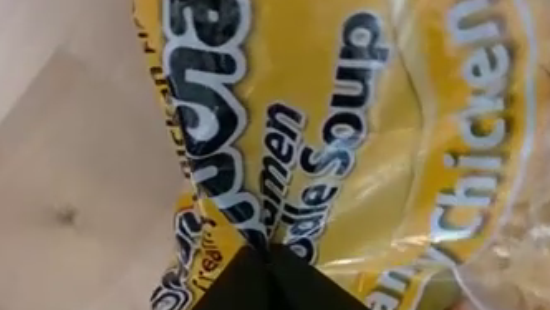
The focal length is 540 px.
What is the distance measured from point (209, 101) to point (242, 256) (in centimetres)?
2.9

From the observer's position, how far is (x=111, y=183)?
0.139 metres

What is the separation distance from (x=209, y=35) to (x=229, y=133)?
0.017 m

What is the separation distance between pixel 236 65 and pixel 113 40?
0.149 feet

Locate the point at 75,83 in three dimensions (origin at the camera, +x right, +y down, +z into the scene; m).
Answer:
(-0.048, -0.017, 0.125)

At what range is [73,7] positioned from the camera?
117 millimetres

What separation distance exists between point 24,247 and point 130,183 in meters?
0.039

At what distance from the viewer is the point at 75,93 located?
12.6cm

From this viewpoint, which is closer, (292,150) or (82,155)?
(292,150)

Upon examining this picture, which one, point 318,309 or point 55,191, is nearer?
point 318,309

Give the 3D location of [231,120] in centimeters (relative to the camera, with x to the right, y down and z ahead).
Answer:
(-0.8, -0.6, 9.3)

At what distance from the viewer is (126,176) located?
0.139 metres

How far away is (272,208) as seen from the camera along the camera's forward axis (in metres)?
0.101

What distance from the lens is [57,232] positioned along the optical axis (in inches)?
5.71

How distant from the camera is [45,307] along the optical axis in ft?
0.518

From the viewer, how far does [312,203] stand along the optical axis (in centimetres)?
10.3

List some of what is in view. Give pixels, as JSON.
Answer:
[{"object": "yellow Maruchan packet", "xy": [403, 116]}]

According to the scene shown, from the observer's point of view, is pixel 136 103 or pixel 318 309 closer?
pixel 318 309
